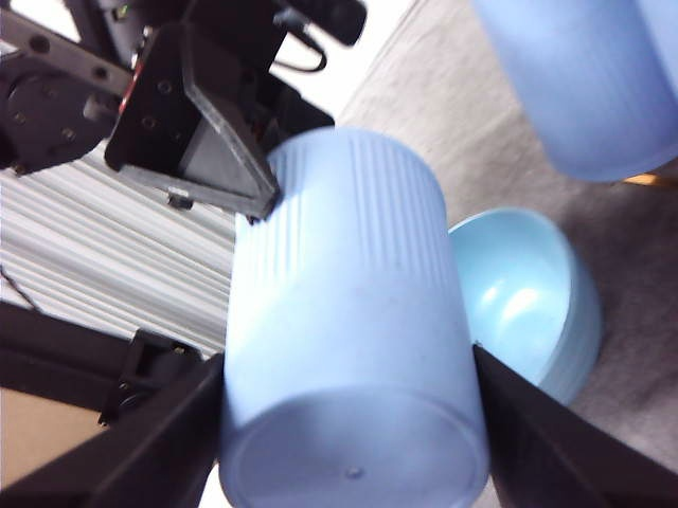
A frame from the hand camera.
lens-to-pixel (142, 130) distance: 17.9 centimeters
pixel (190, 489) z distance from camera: 9.8 centimeters
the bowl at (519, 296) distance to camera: 26.8 centimeters
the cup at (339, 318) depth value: 9.1 centimeters
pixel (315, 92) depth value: 77.7 centimeters
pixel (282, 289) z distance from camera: 9.9 centimeters
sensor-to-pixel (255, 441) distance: 8.8 centimeters
